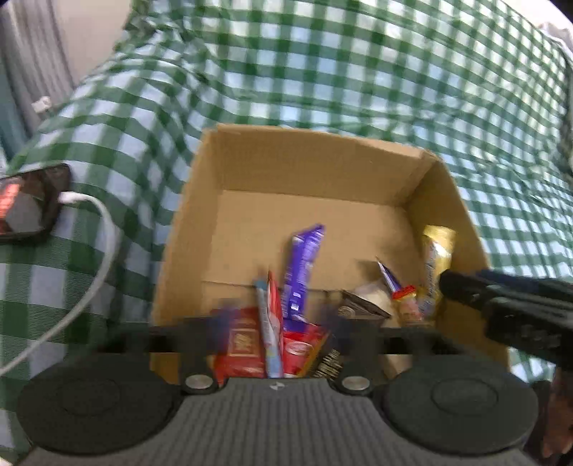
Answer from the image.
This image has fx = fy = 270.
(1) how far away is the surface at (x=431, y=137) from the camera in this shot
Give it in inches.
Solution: 19.5 inches
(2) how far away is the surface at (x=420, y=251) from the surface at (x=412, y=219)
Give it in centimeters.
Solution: 4.9 centimeters
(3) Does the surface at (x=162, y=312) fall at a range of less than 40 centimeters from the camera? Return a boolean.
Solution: true
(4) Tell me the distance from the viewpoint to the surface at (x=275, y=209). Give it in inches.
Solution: 13.2 inches
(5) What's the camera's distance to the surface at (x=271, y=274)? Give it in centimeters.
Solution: 27.9 centimeters
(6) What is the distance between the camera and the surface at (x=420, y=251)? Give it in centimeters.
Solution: 31.3 centimeters
